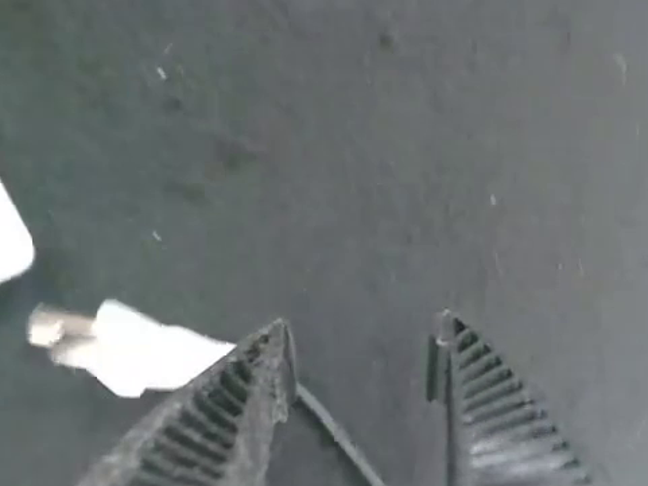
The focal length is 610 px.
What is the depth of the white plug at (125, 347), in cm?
13.4
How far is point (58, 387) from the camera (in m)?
0.14
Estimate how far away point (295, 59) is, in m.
0.16
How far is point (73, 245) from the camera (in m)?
0.14
